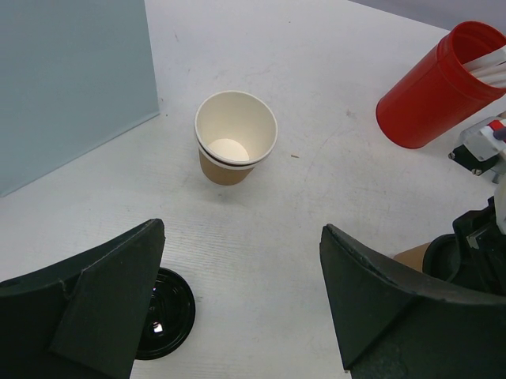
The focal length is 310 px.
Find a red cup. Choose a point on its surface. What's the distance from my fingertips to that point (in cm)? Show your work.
Where the fingertips would meet: at (240, 228), depth ≈ 14.9 cm
Red cup: at (438, 94), depth ≈ 39.5 cm
Forward = object depth − fingertip depth = 39.5 − 14.9 = 24.6 cm
Right of the fingertips ≈ 24.5 cm
Down from the fingertips ≈ -14.4 cm
Straight-line distance = √(forward² + right² + down²) = √(24.6² + 24.5² + (-14.4)²) = 37.6 cm
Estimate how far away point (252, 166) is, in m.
0.324
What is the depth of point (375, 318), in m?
0.082
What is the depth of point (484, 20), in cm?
62.4
